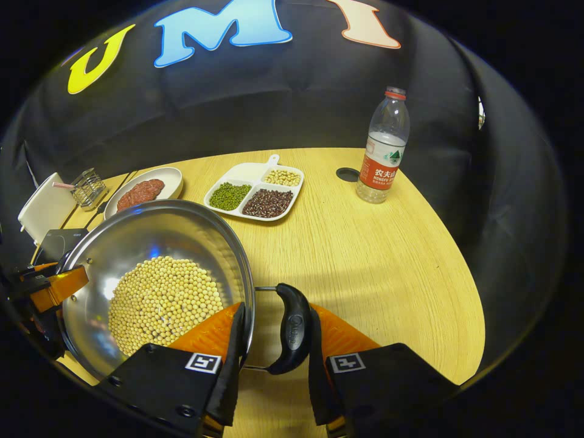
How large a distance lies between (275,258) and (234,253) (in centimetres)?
11.2

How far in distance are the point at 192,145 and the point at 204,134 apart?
5.4cm

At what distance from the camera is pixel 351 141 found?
1.657ft

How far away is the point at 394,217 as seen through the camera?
0.308 m

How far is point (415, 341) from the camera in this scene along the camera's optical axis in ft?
0.501

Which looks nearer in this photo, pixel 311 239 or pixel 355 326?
pixel 355 326

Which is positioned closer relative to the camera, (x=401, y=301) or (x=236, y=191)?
(x=401, y=301)

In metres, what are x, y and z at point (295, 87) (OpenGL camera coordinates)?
(0.019, 0.367, -0.383)

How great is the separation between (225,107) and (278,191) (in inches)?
12.28

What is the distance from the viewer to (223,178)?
1.217 ft

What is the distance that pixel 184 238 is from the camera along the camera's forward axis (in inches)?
8.18

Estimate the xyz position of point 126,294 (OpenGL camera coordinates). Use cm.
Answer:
(-21.3, -11.2, -16.9)

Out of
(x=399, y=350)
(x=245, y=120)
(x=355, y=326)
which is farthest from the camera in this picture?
(x=245, y=120)

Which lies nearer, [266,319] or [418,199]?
[266,319]

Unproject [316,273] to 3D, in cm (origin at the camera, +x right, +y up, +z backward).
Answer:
(3.1, -7.7, -23.5)

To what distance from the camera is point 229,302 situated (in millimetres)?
171

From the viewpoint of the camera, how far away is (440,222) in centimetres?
29.7

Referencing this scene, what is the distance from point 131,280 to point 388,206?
0.435 m

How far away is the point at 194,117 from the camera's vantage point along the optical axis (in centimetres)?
41.3

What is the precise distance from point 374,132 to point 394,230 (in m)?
0.176

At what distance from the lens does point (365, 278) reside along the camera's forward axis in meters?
0.227

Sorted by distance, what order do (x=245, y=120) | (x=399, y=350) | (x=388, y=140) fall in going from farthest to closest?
(x=245, y=120)
(x=388, y=140)
(x=399, y=350)

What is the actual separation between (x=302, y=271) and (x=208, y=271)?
114 mm
